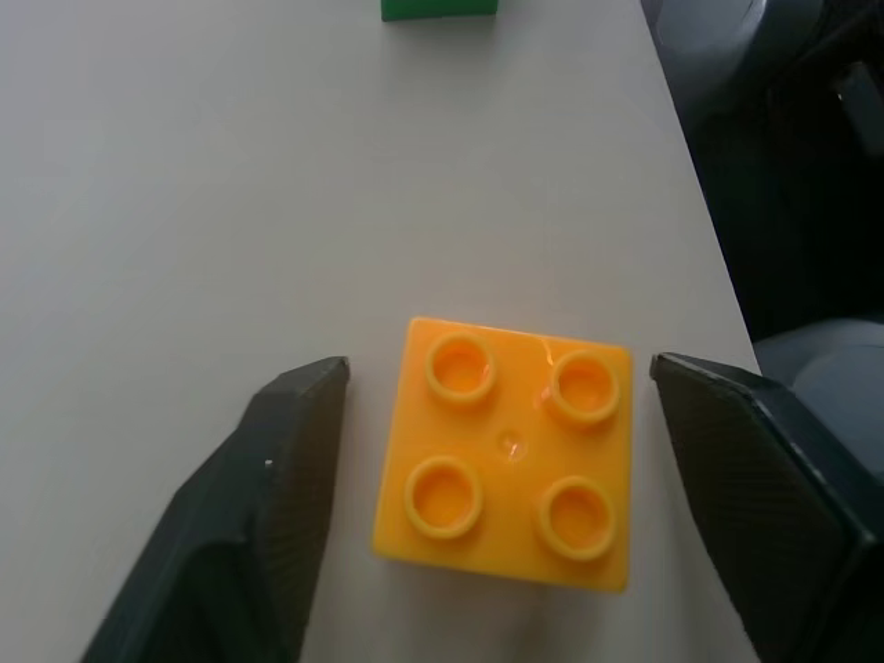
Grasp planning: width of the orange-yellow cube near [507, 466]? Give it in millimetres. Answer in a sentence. Width-wise, the orange-yellow cube near [507, 466] comes in at 35 millimetres.
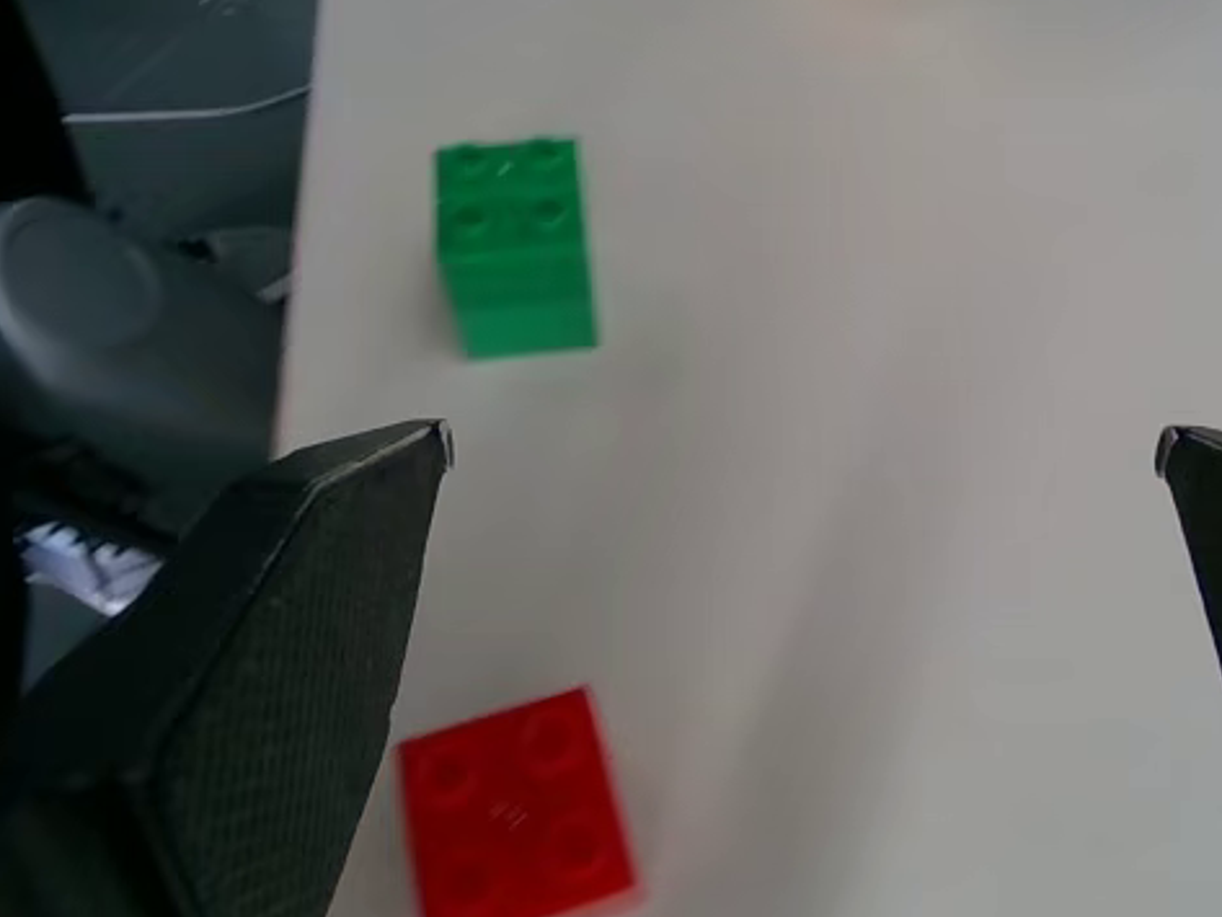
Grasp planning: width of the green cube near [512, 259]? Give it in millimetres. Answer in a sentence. Width-wise, the green cube near [512, 259] comes in at 30 millimetres.
